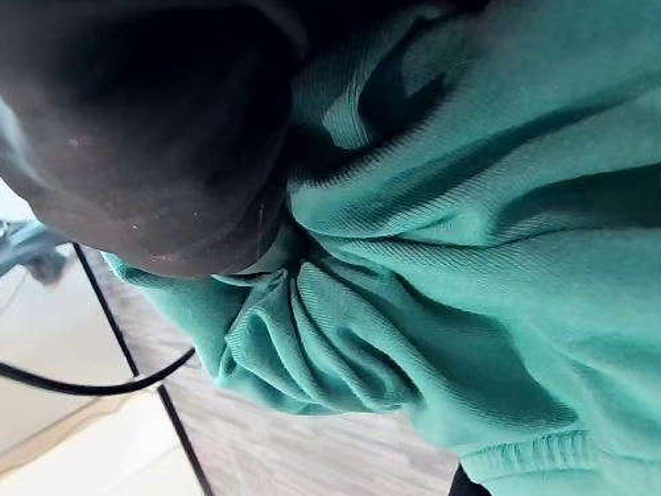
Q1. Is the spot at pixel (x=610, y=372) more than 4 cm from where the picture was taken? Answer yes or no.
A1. yes

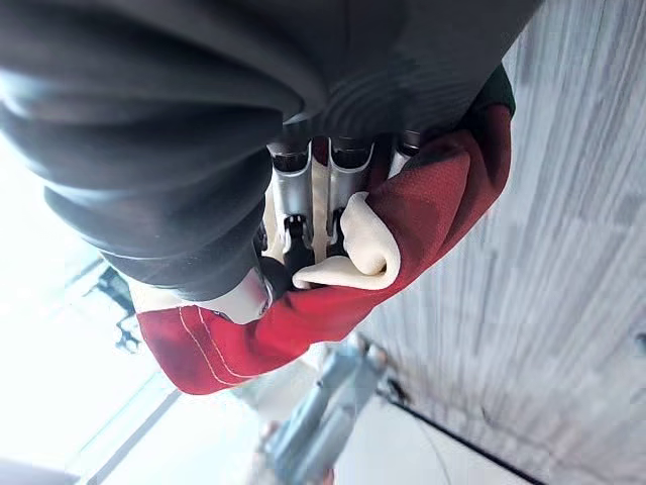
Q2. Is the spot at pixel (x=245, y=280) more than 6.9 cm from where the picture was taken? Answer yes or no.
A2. yes

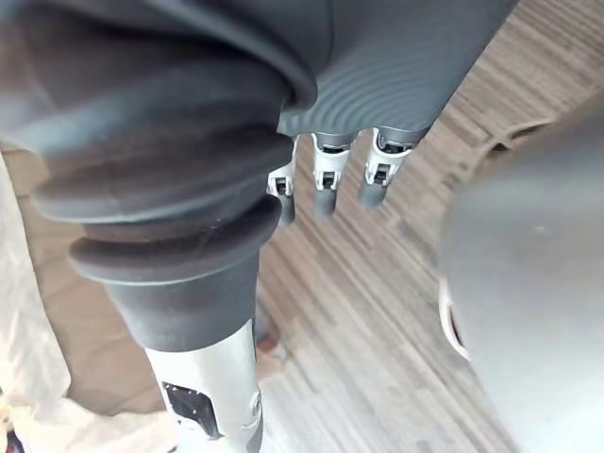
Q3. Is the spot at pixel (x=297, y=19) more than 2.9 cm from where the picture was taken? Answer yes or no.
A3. yes

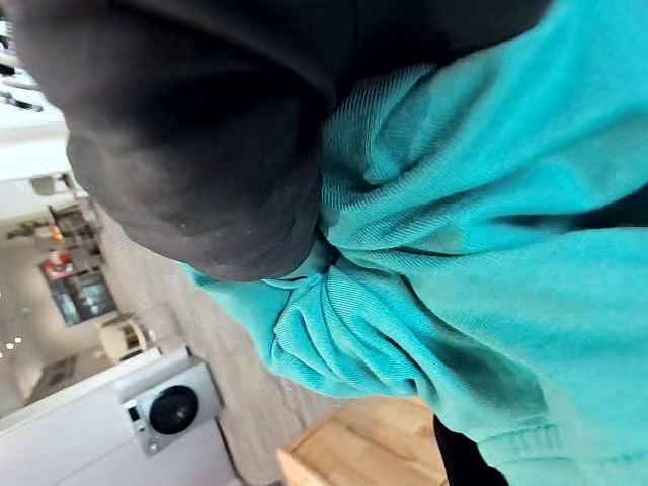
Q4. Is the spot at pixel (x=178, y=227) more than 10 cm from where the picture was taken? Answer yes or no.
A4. no

